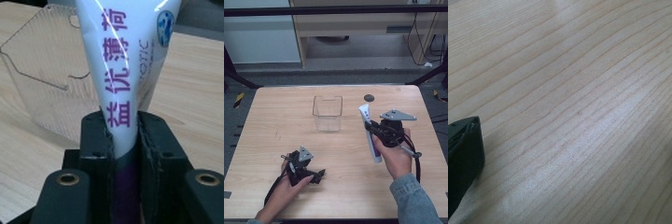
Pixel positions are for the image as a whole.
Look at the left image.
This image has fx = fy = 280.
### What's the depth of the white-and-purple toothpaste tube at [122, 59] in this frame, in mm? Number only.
85

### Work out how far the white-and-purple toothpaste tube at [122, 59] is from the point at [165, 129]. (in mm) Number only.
26

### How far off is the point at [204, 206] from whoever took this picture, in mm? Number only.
61

